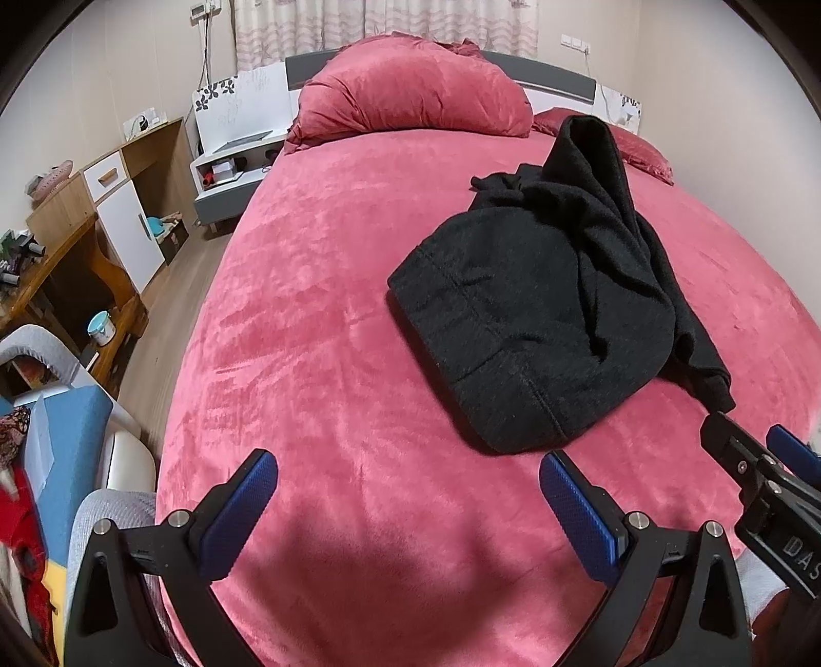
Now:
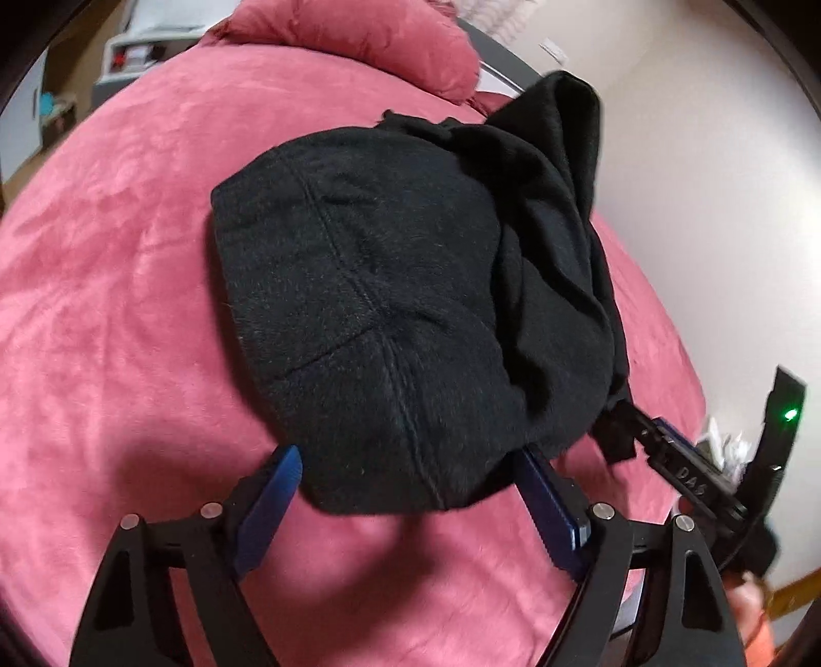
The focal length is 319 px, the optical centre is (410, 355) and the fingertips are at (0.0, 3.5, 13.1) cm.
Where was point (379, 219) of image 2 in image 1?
[495, 287]
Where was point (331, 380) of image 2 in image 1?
[486, 377]
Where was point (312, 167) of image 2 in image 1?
[448, 261]
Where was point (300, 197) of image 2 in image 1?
[449, 286]
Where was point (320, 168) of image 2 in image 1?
[453, 261]
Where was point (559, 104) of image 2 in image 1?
[579, 147]
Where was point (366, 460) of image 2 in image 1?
[512, 406]
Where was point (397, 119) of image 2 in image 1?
[483, 189]
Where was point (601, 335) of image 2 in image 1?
[663, 310]
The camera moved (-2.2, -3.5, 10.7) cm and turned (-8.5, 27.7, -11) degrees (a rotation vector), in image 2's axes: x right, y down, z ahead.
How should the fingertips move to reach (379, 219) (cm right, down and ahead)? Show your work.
In image 1: (495, 287)
Lens distortion: too large to triangulate
Depth by eye ≈ 15.4 cm
Right of the camera ≈ -1.6 cm
Down from the camera ≈ -7.1 cm
Offset = (right, down, depth) - fingertips = (-1.6, -7.1, 15.4) - (0.0, 3.5, 13.1) = (-1.6, -10.6, 2.3) cm
Between the fingers? no
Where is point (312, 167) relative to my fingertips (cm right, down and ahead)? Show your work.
In image 1: (448, 261)
Lens distortion: too large to triangulate
Depth by eye ≈ 14.9 cm
Right of the camera ≈ -5.4 cm
Down from the camera ≈ -10.5 cm
Offset = (right, down, depth) - fingertips = (-5.4, -10.5, 14.9) - (0.0, 3.5, 13.1) = (-5.4, -14.0, 1.8) cm
Between the fingers? no
